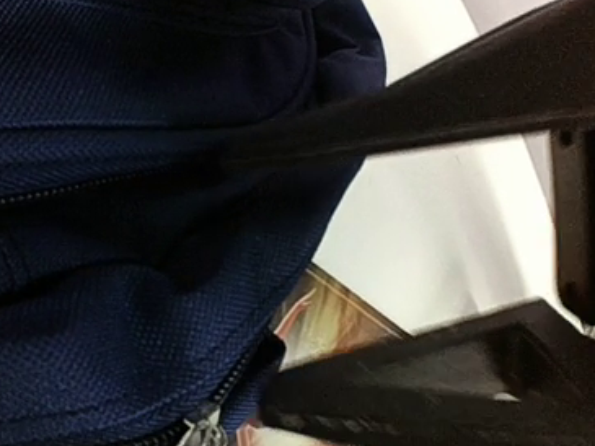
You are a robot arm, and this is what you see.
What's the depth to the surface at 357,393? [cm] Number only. 9.5
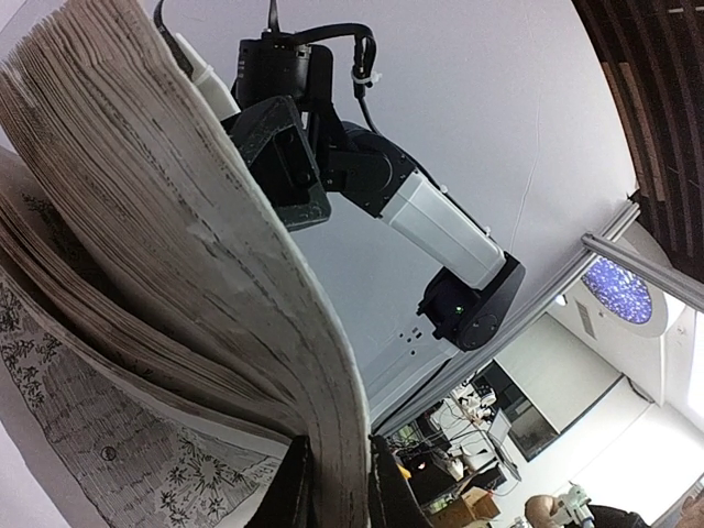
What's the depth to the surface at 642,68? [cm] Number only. 132.6
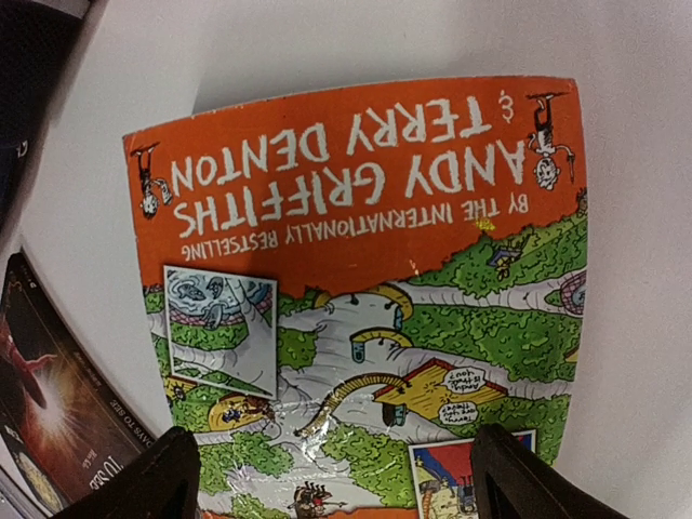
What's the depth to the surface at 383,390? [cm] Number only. 9.7
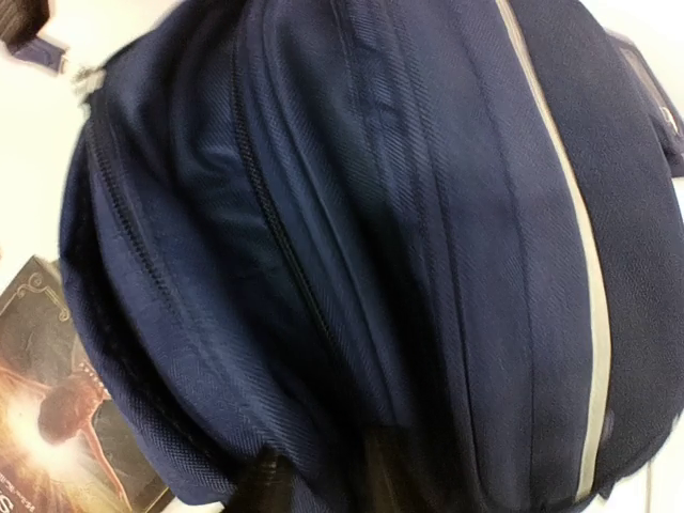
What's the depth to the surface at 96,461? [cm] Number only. 15.2
